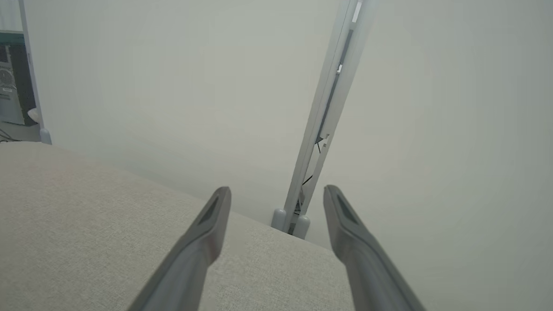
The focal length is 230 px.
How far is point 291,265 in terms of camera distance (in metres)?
0.344

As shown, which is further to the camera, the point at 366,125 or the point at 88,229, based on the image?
the point at 366,125

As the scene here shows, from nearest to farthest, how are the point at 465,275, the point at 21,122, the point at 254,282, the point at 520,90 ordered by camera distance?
the point at 254,282 < the point at 520,90 < the point at 465,275 < the point at 21,122

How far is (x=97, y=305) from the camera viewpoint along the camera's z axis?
0.218 metres

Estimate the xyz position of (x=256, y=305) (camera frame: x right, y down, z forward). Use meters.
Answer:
(-0.024, 0.181, 0.263)

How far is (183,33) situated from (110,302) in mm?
620

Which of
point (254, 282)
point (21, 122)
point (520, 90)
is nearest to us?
point (254, 282)

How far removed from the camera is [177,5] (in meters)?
0.598

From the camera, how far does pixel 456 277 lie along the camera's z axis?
0.611m

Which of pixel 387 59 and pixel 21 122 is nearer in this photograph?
pixel 387 59

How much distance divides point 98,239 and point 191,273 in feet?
1.064

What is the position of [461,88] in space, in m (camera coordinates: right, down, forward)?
(0.396, -0.142, 0.495)

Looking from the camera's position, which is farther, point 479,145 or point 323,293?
point 479,145

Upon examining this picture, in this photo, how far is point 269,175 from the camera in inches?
26.95

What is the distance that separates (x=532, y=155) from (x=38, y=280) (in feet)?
2.858

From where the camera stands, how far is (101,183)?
0.423m

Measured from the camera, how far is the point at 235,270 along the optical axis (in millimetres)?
304

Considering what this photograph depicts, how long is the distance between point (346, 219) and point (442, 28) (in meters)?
0.576

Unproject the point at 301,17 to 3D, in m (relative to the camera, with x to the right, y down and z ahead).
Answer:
(0.057, -0.313, 0.543)

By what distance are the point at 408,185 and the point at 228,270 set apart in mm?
500

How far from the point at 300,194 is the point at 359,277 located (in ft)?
2.052

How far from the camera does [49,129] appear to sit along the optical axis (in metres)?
0.860

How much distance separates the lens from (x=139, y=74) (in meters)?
0.686
